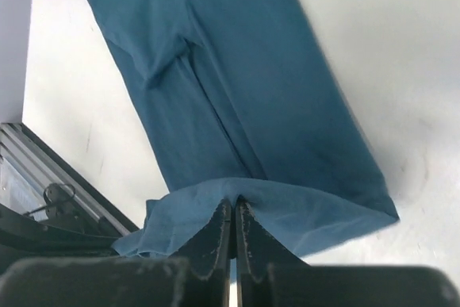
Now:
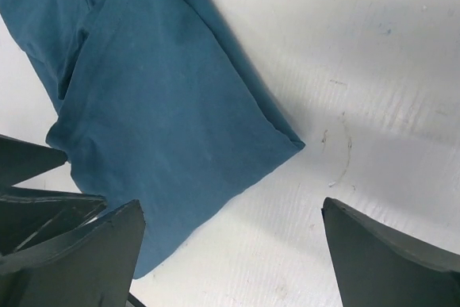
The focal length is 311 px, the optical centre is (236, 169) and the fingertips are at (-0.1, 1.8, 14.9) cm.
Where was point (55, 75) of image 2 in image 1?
[144, 71]
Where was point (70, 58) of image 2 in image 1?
[163, 57]
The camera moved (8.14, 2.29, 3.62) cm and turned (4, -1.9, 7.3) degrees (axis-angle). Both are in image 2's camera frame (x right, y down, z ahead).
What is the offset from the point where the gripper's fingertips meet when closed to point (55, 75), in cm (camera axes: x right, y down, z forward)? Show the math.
Same point in image 1: (144, 71)
Lens distortion: small
With the camera's turn undone = (144, 71) rotated by (-4, 1.9, -7.3) degrees = (147, 107)
Disparity in x = 147 - 55 = 92 px
Pixels from centre = 147 - 236 = -89 px
Depth = (focal length * move right - pixels from centre * move ahead) / disparity = (311 * 8.14 - (-89) * 3.62) / 92 = (2531.54 - (-322.18)) / 92 = 2853.72 / 92 = 31.0 cm
Right of the camera: about -18.3 cm
Down from the camera: about -9.4 cm
Offset = (right, down, depth) - fingertips = (-18.3, -9.4, 31.0) - (-0.1, 1.8, 14.9) = (-18.2, -11.2, 16.1) cm
Between the fingers? no
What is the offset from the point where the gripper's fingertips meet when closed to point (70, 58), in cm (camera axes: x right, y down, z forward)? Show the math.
Same point in image 1: (163, 57)
Lens distortion: small
With the camera's turn undone = (163, 57) rotated by (-4, 1.9, -7.3) degrees = (163, 91)
Disparity in x = 163 - 70 = 93 px
Pixels from centre = 163 - 236 = -73 px
Depth = (focal length * move right - pixels from centre * move ahead) / disparity = (311 * 8.14 - (-73) * 3.62) / 93 = (2531.54 - (-264.26)) / 93 = 2795.8 / 93 = 30.1 cm
Right of the camera = (x - centre x) * depth / focal length = (70 - 236) * 30.1 / 311 = -16.1 cm
Down from the camera = (y - centre y) * depth / focal length = (58 - 169) * 30.1 / 311 = -10.7 cm
Offset = (right, down, depth) - fingertips = (-16.1, -10.7, 30.1) - (-0.1, 1.8, 14.9) = (-16.0, -12.5, 15.2) cm
Between the fingers? no
